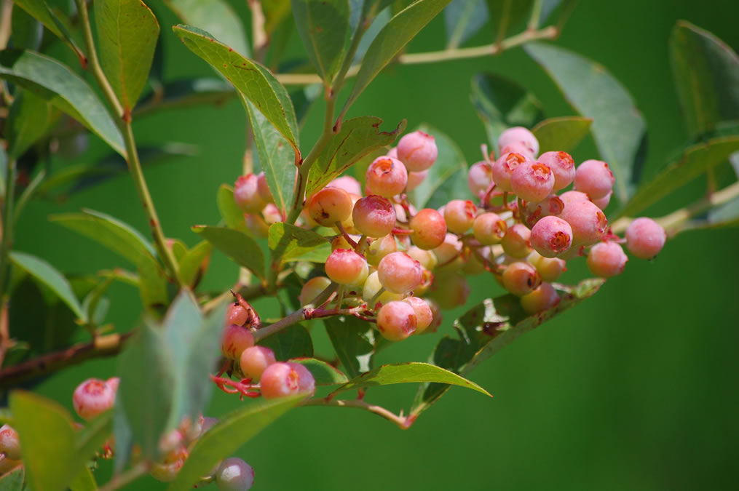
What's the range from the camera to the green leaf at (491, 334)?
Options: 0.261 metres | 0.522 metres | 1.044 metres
0.261 metres
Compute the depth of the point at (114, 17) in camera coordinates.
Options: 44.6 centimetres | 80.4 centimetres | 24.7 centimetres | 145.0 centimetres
24.7 centimetres
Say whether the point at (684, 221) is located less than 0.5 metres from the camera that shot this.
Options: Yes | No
Yes
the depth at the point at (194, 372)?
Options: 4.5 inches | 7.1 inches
7.1 inches
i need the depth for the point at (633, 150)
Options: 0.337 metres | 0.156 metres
0.337 metres
